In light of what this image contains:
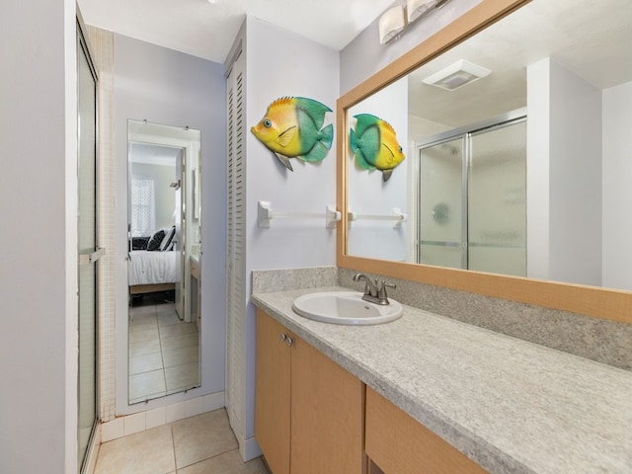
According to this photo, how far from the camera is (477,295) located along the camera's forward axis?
103 cm

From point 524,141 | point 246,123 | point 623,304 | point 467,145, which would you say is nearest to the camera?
point 623,304

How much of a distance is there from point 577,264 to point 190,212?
185 cm

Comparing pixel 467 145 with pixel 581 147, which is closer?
pixel 581 147

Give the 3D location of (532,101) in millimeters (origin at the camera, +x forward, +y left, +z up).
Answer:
(924, -683, 428)

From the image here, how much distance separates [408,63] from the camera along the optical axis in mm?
1305

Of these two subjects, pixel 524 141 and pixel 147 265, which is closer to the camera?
pixel 524 141

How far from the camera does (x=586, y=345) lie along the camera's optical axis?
0.77 m

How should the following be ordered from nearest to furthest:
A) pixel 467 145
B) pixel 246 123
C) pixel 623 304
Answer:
pixel 623 304, pixel 467 145, pixel 246 123

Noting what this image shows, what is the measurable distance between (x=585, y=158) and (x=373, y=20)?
4.01ft

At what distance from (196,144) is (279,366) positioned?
4.67 ft

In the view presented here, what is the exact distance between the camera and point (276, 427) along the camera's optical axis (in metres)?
1.24

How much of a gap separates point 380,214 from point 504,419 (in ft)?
3.89

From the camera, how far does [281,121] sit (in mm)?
1560

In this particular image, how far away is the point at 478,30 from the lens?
3.43 ft

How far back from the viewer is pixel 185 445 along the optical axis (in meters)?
1.59

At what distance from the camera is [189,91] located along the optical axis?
183cm

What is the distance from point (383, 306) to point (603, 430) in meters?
0.76

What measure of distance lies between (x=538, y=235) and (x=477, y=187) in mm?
282

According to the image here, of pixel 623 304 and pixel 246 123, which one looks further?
pixel 246 123

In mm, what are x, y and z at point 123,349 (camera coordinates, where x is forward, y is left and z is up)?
(1685, 1104, -644)

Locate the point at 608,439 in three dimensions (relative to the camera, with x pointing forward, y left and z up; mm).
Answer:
(465, -465, -322)

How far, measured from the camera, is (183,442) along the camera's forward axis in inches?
63.5
